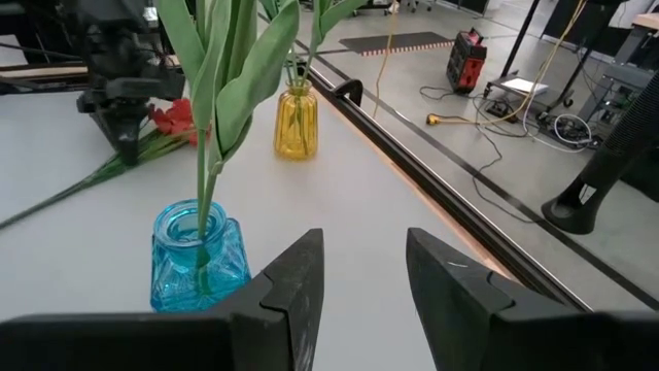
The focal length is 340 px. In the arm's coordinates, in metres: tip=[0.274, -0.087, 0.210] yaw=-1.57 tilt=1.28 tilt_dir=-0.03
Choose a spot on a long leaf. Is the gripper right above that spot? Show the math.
Long leaf: pixel (177, 27)
Where the gripper would land: below the image
Offset right in the image ≈ -0.100 m
Offset up in the image ≈ 0.123 m
Image right, in the arm's axes = (cos(yaw), sin(yaw)) = (cos(-1.57), sin(-1.57)) = (0.001, -1.000)
Image up, in the arm's axes = (-sin(yaw), cos(yaw)) = (1.000, 0.001)
Move = offset right · image right + offset up · image up = -0.100 · (0.001, -1.000) + 0.123 · (1.000, 0.001) = (0.123, 0.100) m
Goal = tip + move = (0.274, -0.087) + (0.123, 0.100) = (0.397, 0.013) m
Length of the move = √(0.123² + 0.100²) = 0.159 m
Lined up (within 0.02 m)? 0.159 ≥ 0.02, so no
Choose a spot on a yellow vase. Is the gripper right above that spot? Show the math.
Yellow vase: pixel (296, 130)
Where the gripper would land: below the image
Offset right in the image ≈ -0.054 m
Offset up in the image ≈ 0.361 m
Image right, in the arm's axes = (cos(yaw), sin(yaw)) = (cos(-1.57), sin(-1.57)) = (0.001, -1.000)
Image up, in the arm's axes = (-sin(yaw), cos(yaw)) = (1.000, 0.001)
Move = offset right · image right + offset up · image up = -0.054 · (0.001, -1.000) + 0.361 · (1.000, 0.001) = (0.361, 0.054) m
Goal = tip + move = (0.274, -0.087) + (0.361, 0.054) = (0.635, -0.033) m
Length of the move = √(0.361² + 0.054²) = 0.365 m
Lined up (within 0.02 m)? 0.365 ≥ 0.02, so no
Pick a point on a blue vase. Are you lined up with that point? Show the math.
Blue vase: pixel (200, 269)
Where the gripper would land: below the image
Offset right in the image ≈ -0.093 m
Offset up in the image ≈ 0.074 m
Image right, in the arm's axes = (cos(yaw), sin(yaw)) = (cos(-1.57), sin(-1.57)) = (0.001, -1.000)
Image up, in the arm's axes = (-sin(yaw), cos(yaw)) = (1.000, 0.001)
Move = offset right · image right + offset up · image up = -0.093 · (0.001, -1.000) + 0.074 · (1.000, 0.001) = (0.074, 0.093) m
Goal = tip + move = (0.274, -0.087) + (0.074, 0.093) = (0.348, 0.006) m
Length of the move = √(0.074² + 0.093²) = 0.119 m
Lined up (within 0.02 m)? 0.119 ≥ 0.02, so no
